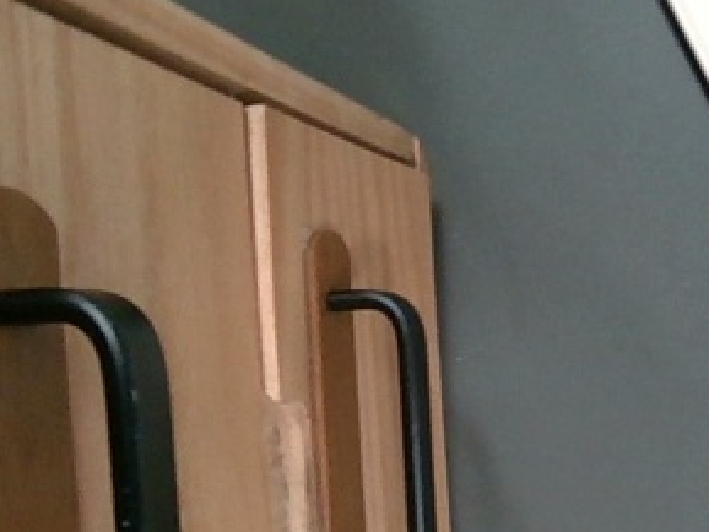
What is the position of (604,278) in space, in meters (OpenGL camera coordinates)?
(0.115, -0.005, -0.427)

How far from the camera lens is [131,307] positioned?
0.677 ft

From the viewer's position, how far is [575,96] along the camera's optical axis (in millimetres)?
436

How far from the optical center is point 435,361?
0.449 m

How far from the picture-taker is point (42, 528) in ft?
0.694

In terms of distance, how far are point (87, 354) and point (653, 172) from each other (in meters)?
0.278

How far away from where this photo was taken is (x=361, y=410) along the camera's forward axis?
1.169 feet

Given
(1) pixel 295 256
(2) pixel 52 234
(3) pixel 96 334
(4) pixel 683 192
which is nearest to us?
(3) pixel 96 334

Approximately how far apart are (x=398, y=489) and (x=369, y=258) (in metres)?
0.093

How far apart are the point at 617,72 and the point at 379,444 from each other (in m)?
0.202

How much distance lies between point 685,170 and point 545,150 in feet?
0.215

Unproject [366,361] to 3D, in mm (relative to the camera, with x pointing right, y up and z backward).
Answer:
(5, -36, -362)

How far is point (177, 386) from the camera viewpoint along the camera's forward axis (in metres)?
0.269

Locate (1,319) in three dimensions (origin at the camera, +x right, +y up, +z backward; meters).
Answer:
(-0.071, -0.012, -0.208)

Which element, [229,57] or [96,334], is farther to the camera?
[229,57]

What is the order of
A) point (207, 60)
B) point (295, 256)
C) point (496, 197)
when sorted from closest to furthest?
point (207, 60)
point (295, 256)
point (496, 197)

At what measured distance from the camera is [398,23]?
1.557ft

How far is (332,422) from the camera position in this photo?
33.5 cm

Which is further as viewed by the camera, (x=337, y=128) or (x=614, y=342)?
(x=614, y=342)

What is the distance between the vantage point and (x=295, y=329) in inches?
12.81

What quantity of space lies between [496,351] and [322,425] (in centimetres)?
14.2

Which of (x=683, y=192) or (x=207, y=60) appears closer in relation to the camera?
(x=207, y=60)

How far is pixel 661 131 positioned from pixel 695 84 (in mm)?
25
